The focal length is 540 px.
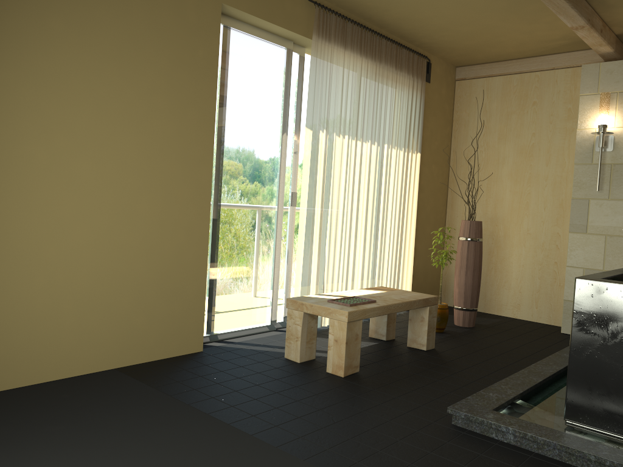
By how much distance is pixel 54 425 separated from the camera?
2335 mm

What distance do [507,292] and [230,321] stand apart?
305 cm

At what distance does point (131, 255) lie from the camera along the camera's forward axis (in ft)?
10.4

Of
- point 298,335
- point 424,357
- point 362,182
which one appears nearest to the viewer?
point 298,335

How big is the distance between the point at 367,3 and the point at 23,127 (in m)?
2.80

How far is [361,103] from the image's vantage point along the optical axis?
4.67 metres

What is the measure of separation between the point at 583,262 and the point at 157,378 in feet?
12.4

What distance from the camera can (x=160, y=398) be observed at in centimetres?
273

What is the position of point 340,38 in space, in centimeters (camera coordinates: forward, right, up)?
(440, 24, 152)

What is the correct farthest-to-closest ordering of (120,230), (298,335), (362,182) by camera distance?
(362,182) > (298,335) > (120,230)

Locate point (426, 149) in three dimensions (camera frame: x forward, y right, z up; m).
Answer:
(5.63, 1.20, 0.79)

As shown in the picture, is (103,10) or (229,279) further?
(229,279)

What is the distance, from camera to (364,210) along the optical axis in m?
4.82

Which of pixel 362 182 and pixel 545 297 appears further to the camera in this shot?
pixel 545 297

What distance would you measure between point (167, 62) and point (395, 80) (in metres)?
2.47

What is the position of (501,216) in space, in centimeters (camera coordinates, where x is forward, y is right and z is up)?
(563, 198, 10)

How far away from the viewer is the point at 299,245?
421 centimetres

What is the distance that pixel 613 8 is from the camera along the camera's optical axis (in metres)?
4.10

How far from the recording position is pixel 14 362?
2735 millimetres

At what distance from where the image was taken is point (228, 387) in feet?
9.66

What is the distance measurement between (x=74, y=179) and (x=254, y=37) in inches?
70.9

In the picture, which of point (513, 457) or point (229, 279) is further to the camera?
point (229, 279)

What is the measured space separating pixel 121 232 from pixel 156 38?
1.17 metres
